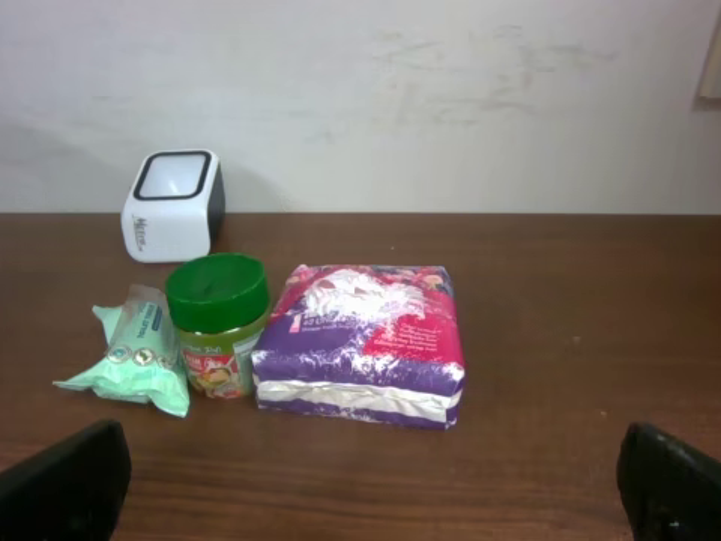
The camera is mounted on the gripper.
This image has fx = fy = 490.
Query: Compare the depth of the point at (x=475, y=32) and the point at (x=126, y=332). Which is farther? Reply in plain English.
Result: I'd go with the point at (x=475, y=32).
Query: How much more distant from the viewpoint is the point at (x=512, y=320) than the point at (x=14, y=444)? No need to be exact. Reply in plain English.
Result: Roughly 10 centimeters.
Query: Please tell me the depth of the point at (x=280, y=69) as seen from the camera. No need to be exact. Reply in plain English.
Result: It's about 56 centimeters away.
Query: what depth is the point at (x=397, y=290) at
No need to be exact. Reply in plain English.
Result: It's roughly 35 centimeters from the lens.
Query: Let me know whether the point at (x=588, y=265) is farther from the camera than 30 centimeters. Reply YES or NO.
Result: YES
